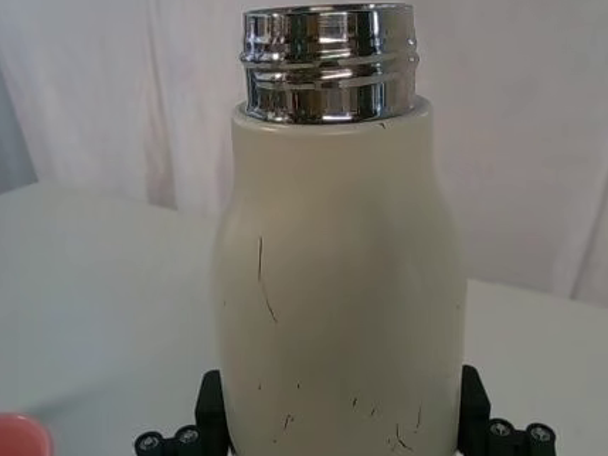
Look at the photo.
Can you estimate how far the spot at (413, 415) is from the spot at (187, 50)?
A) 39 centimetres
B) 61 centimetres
B)
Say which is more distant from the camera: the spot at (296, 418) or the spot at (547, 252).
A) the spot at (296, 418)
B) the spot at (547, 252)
B)
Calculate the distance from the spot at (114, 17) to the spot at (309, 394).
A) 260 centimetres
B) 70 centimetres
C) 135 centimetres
B)
